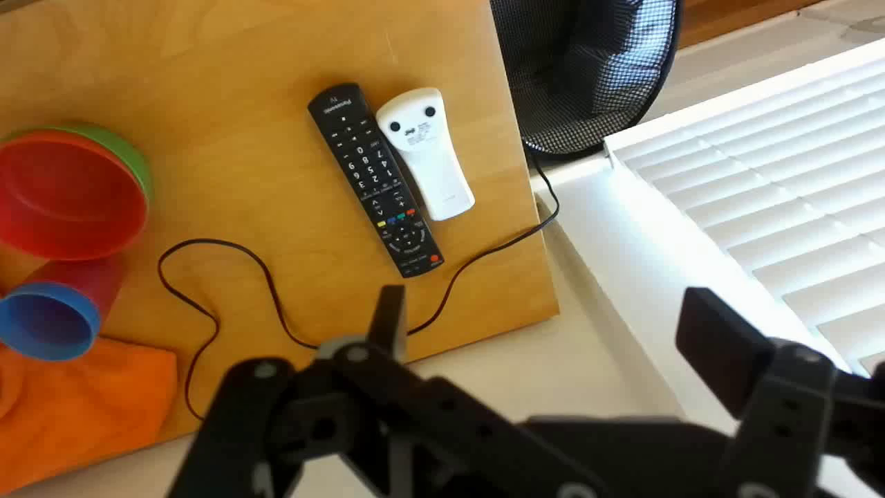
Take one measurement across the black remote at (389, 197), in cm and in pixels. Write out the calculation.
Physical size: about 21.1 cm
Endpoints: (329, 88), (431, 271)
Size in pixels = sqrt((431 - 329)^2 + (271 - 88)^2) = 210 px
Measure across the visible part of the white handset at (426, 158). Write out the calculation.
Physical size: about 13.3 cm
Endpoints: (404, 92), (446, 219)
Size in pixels = sqrt((446 - 404)^2 + (219 - 92)^2) = 134 px
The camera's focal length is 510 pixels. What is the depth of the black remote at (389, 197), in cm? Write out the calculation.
Depth = focal length * physical size / size in pixels = 510 * 21.1 / 210 = 51.2 cm
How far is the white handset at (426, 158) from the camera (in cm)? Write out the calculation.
Depth = focal length * physical size / size in pixels = 510 * 13.3 / 134 = 50.6 cm
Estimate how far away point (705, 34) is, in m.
1.468
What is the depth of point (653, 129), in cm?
80.0
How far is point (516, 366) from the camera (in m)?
0.615
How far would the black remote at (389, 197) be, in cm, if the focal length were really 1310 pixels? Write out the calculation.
Depth = focal length * physical size / size in pixels = 1310 * 21.1 / 210 = 131.6 cm
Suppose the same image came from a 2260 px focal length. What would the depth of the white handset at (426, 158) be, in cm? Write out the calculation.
Depth = focal length * physical size / size in pixels = 2260 * 13.3 / 134 = 224.3 cm
